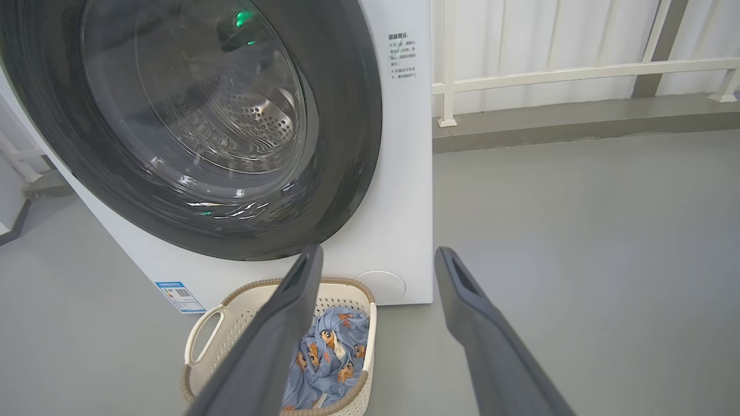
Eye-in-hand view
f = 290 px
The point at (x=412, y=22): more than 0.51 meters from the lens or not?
No
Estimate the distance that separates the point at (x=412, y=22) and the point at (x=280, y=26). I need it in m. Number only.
0.134
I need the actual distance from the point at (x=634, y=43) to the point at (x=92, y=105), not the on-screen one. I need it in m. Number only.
1.577
